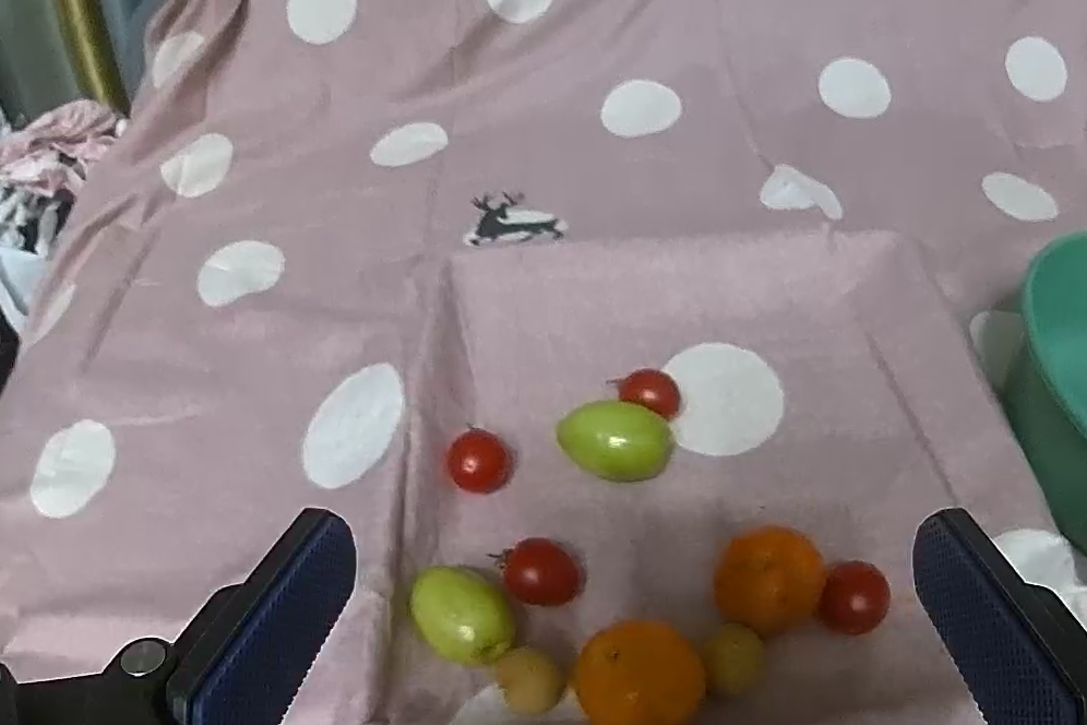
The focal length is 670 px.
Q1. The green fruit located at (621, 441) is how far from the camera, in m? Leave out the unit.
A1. 0.290

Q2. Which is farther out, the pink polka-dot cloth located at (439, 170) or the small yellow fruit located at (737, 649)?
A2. pink polka-dot cloth

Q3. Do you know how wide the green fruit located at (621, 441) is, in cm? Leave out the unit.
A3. 3.5

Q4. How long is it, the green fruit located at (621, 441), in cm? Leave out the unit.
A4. 5.2

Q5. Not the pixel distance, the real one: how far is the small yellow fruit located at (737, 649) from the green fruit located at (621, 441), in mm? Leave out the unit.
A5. 105

